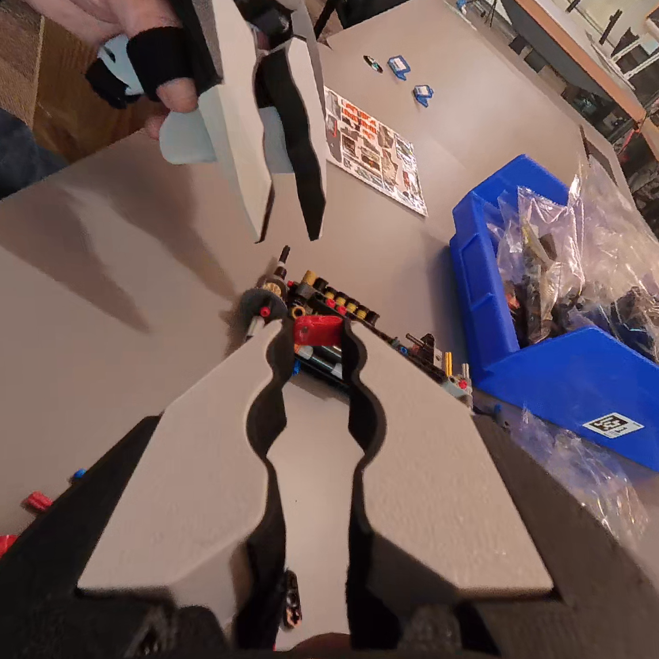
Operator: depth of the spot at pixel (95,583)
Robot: about 6.0 centimeters
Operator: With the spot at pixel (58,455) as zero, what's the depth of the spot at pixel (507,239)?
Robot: about 24.6 centimeters
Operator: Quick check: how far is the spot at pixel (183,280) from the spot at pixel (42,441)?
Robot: about 12.1 centimeters
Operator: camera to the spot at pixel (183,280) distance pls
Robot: about 27.3 centimeters
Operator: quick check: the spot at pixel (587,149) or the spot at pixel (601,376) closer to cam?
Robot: the spot at pixel (601,376)
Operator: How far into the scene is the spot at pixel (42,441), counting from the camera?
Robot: about 18.3 centimeters
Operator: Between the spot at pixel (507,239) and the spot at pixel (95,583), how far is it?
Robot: about 43.0 centimeters
